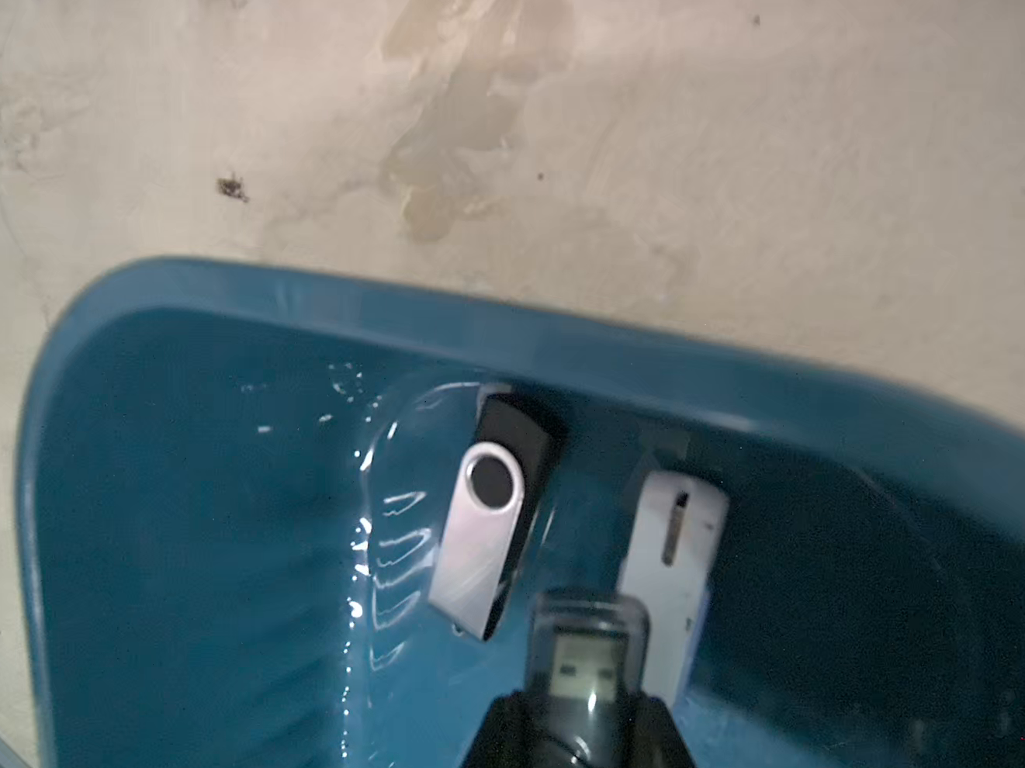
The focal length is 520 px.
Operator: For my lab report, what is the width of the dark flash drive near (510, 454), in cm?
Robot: 1.8cm
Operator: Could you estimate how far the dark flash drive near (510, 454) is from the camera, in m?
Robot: 0.110m
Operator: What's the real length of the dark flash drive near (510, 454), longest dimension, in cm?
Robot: 5.0cm
